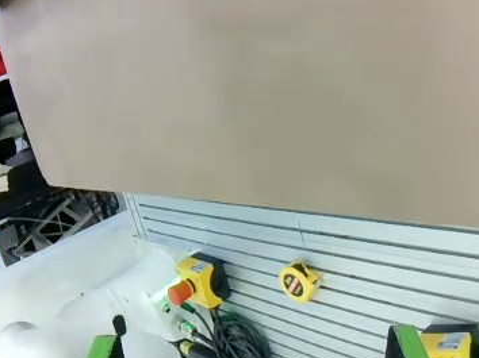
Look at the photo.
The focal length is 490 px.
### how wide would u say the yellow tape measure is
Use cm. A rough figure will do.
about 6cm

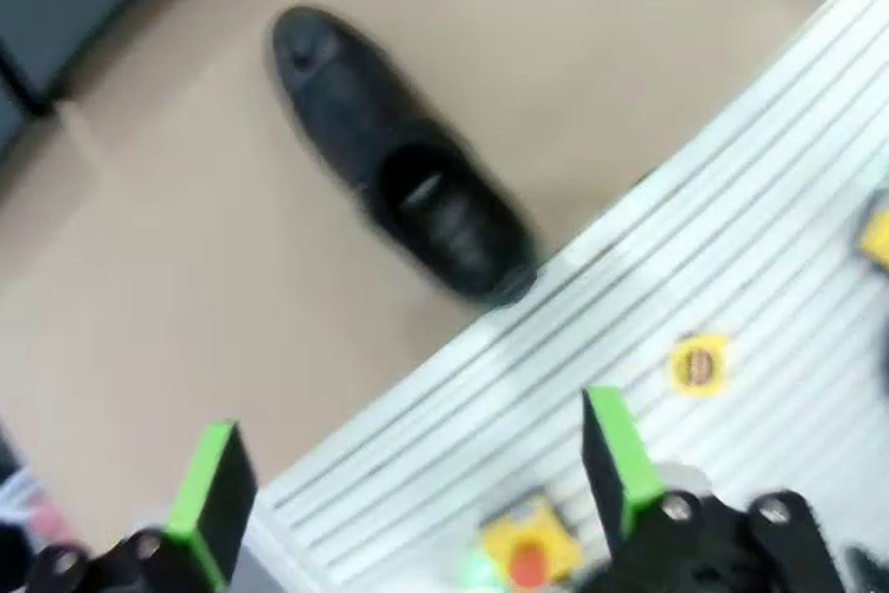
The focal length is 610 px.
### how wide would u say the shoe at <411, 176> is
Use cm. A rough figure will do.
about 7cm

